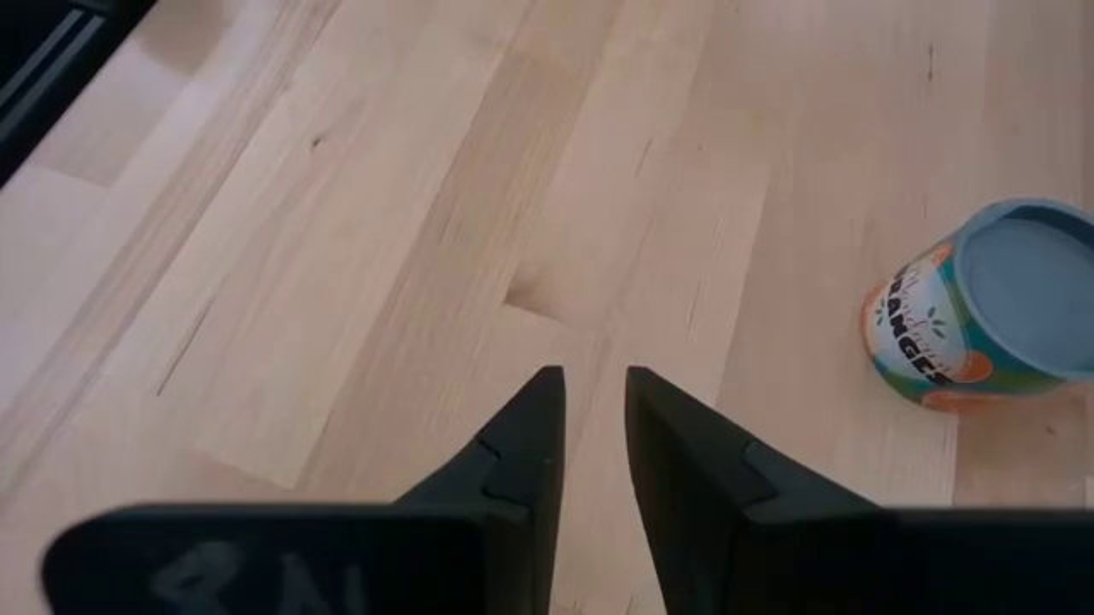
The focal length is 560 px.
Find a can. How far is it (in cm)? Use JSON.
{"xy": [978, 316], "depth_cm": 17.4}
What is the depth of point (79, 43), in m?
0.27
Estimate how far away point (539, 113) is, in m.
0.27
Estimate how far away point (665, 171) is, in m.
0.26
